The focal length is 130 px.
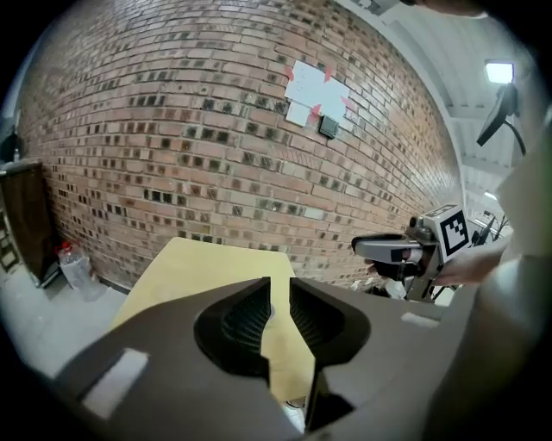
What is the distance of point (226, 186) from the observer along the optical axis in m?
0.534

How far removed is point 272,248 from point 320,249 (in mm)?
312

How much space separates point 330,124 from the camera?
49.9 centimetres

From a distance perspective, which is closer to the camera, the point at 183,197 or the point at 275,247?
the point at 183,197

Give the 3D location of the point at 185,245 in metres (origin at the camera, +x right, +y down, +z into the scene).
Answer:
(-0.438, 0.135, 0.540)

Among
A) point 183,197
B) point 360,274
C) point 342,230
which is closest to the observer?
point 183,197

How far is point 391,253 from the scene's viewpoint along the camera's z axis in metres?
0.154

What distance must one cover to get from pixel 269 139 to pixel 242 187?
23.2 cm

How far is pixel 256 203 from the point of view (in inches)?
23.36

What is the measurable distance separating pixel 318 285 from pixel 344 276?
1170 millimetres

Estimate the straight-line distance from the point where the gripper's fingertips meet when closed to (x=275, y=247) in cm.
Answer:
61.6

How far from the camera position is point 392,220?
0.874 metres

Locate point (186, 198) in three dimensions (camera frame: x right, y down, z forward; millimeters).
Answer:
(-408, -83, 513)

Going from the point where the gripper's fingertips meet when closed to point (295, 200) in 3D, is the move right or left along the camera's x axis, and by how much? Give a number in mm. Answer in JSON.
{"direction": "right", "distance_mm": 80}

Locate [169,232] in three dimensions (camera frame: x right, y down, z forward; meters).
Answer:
(-0.550, 0.078, 0.549)

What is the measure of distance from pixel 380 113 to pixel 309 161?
0.582m

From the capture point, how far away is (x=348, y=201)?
697mm

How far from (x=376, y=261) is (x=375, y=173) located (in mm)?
713

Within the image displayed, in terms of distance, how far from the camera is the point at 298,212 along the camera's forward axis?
2.156 feet

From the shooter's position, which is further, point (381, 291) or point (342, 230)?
point (381, 291)

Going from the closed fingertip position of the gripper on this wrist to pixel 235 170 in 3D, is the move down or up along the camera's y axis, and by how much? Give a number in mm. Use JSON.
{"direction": "up", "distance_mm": 248}

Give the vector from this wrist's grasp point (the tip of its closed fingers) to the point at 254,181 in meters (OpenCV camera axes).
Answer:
(-0.110, -0.209, 0.441)

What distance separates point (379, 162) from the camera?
0.641m

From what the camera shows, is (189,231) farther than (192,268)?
Yes

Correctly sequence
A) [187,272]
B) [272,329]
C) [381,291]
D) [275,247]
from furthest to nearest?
[381,291], [275,247], [187,272], [272,329]

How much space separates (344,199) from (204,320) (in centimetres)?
77.5

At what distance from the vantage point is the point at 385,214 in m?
0.822
